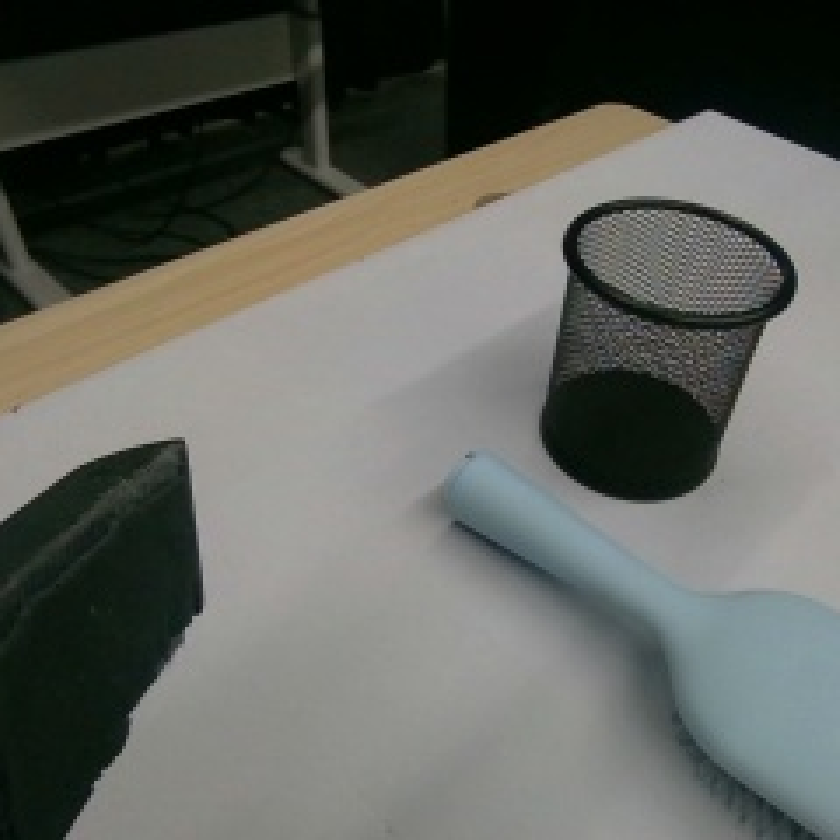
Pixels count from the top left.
(1) how wide the cup is? In millimeters, please.
Solution: ~75 mm
(2) i wonder if the brush handle at (x=502, y=505) is wider than 39 mm
Solution: no
(3) Can you estimate how long the brush handle at (x=502, y=505) is? In millimeters, please.
Solution: ~99 mm
(4) how long the cup in real life
In millimeters, please.
Solution: ~128 mm
